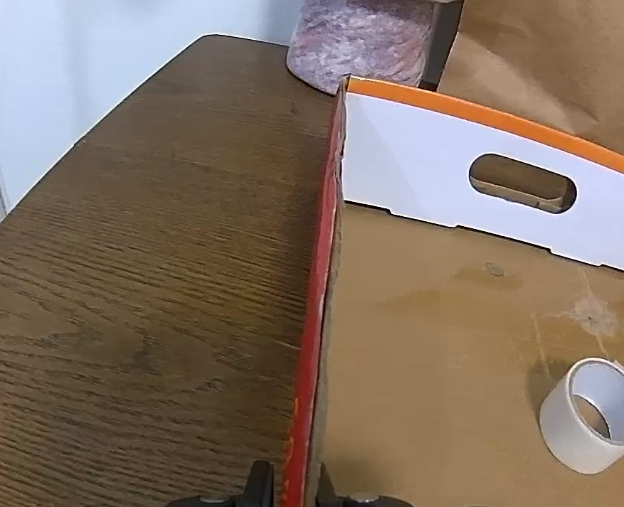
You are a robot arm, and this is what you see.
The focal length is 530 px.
Check: pixel [403, 169] nearer than 200 mm to camera? No.
Check: pixel [16, 461] nearer than 80 mm to camera? No.
Check: pixel [183, 302] nearer than 600 mm to camera? Yes.
Check: pixel [557, 431] nearer than 300 mm to camera? Yes.
Check: pixel [581, 134] nearer than 800 mm to camera? Yes.
Check: pixel [530, 147] nearer than 200 mm to camera? No.
how far is it pixel [183, 302] to pixel [581, 134]
I need it in mm. About 346 mm.
Could you estimate how far pixel [192, 101] is from the camera (mm)? About 373 mm.
